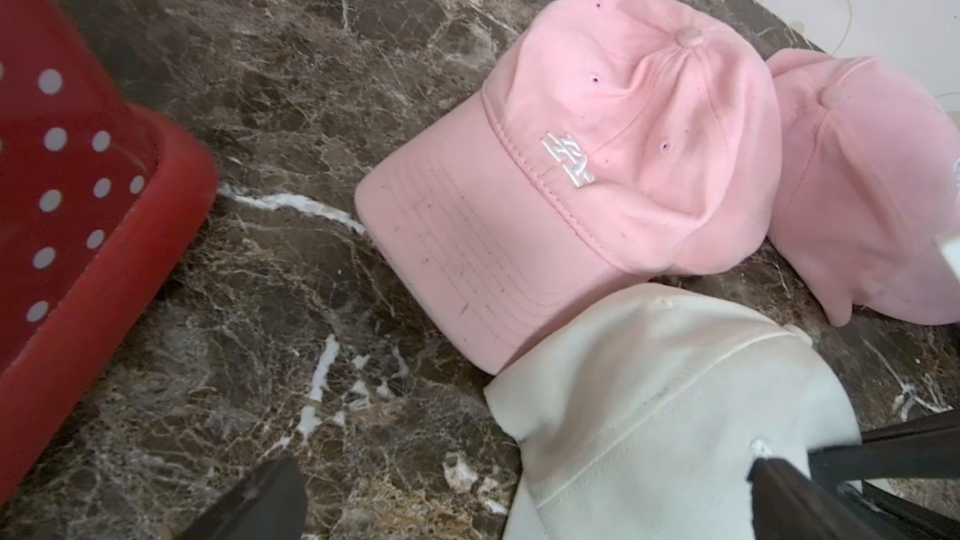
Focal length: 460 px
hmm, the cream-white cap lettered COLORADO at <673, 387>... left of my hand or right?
right

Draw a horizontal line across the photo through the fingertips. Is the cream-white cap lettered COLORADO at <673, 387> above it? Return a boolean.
true

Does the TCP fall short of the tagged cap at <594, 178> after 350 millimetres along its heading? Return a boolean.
false

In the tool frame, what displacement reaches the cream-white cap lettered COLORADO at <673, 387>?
right by 59 millimetres, down by 49 millimetres, forward by 71 millimetres

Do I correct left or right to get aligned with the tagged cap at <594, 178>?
right

